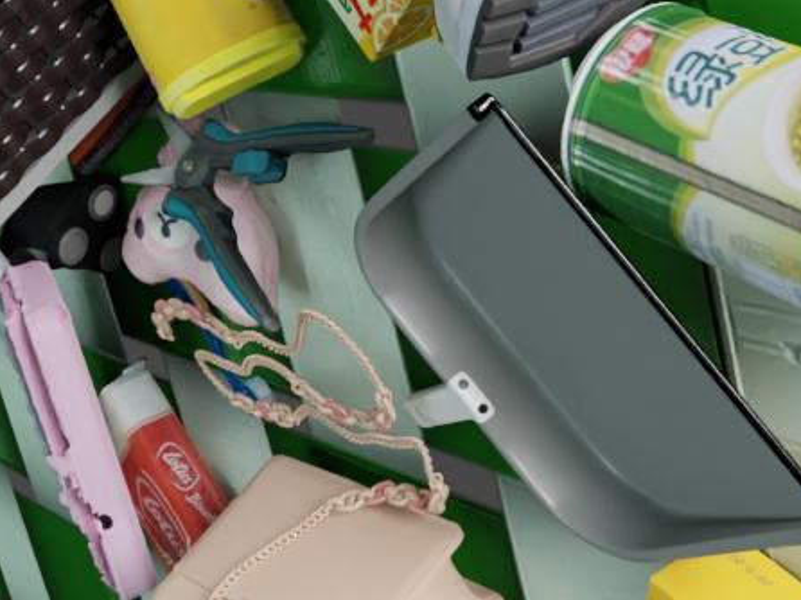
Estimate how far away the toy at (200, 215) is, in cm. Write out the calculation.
Edge pixels: (165, 117), (276, 331)
Actual span across the view ≈ 11.5 cm
Apparent span = √((276 - 165)² + (331 - 117)²) = 241 px
Focal length ≈ 1650 px
Depth = focal length × actual span / apparent span = 1650 × 11.5 / 241 = 78.7 cm
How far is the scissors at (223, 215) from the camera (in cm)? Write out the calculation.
Edge pixels: (342, 122), (242, 326)
Actual span across the view ≈ 10.0 cm
Apparent span = √((342 - 242)² + (326 - 122)²) = 227 px
Depth = focal length × actual span / apparent span = 1650 × 10.0 / 227 = 72.7 cm
